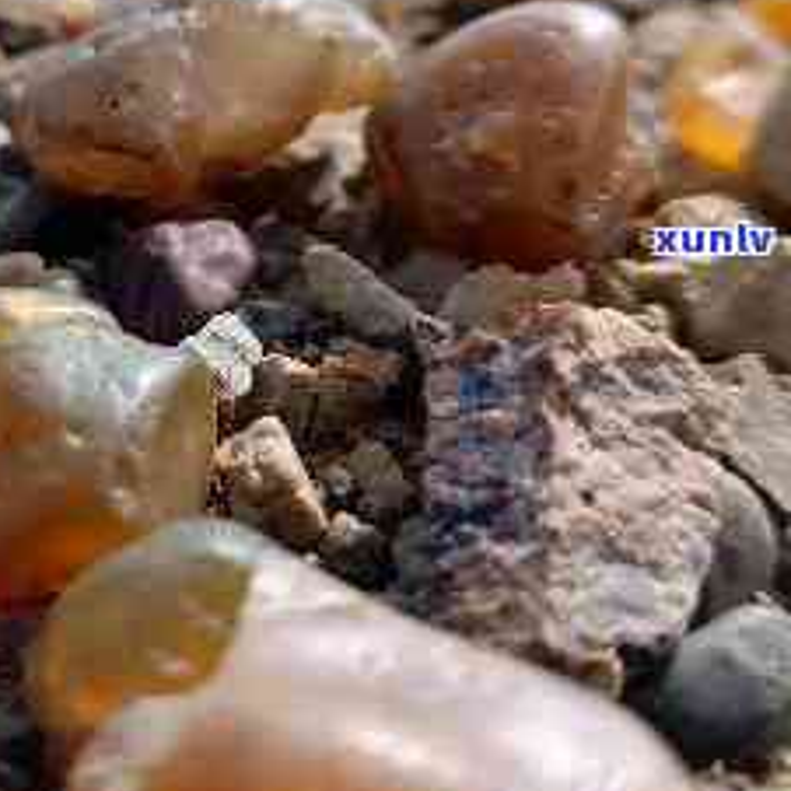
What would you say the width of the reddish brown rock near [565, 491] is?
approximately 20 millimetres

